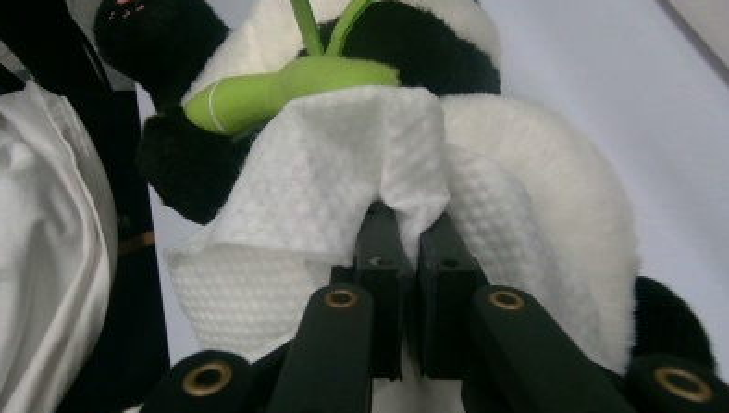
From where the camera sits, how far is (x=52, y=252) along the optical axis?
272mm

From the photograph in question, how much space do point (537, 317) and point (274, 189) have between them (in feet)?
0.198

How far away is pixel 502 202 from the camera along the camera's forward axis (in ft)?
0.312

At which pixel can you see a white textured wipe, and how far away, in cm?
(337, 176), 9.6 cm

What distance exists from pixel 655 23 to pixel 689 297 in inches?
7.65

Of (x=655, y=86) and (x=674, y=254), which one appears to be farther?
(x=655, y=86)

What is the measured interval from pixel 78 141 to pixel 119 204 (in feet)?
0.200

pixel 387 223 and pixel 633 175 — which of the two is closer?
pixel 387 223

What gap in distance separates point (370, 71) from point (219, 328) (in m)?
0.074

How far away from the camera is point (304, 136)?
9.5 centimetres

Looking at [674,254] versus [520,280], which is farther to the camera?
[674,254]

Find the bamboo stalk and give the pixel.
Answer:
(284,86)

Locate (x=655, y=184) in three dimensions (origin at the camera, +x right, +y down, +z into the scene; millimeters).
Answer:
(157, -12, 217)

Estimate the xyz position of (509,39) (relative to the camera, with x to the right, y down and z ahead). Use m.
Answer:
(0.101, -0.116, 0.280)

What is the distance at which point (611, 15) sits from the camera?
11.07 inches

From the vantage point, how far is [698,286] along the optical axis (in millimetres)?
189

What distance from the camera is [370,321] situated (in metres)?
0.064

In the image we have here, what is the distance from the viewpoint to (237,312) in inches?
3.76

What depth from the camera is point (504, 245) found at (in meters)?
0.094
